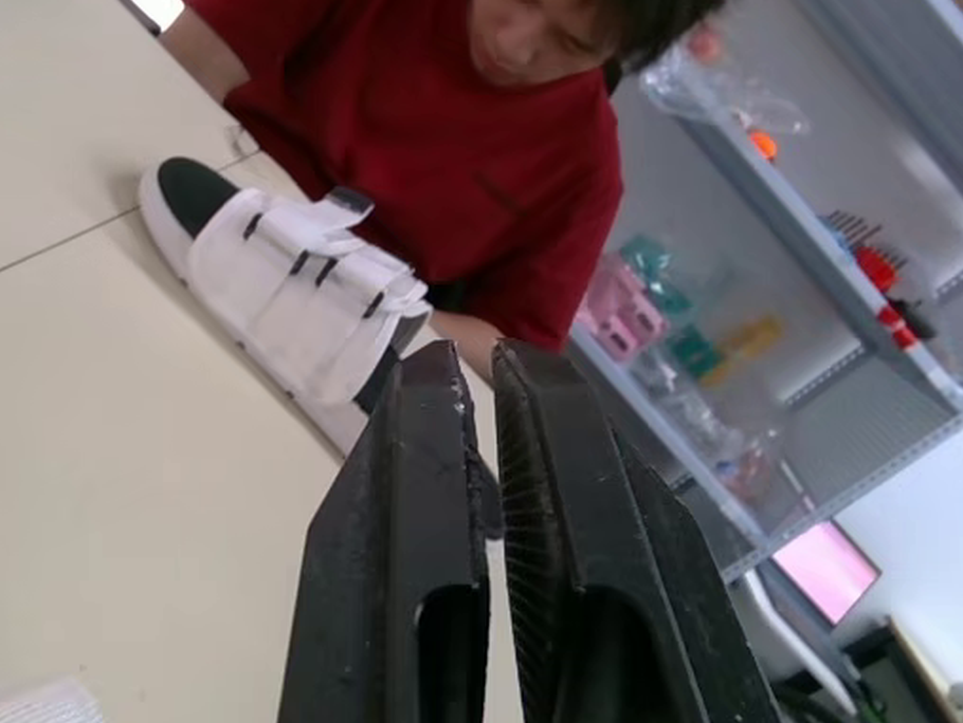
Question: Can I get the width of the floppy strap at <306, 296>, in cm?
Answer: About 10.3 centimeters.

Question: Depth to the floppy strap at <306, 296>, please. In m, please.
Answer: About 0.354 meters.

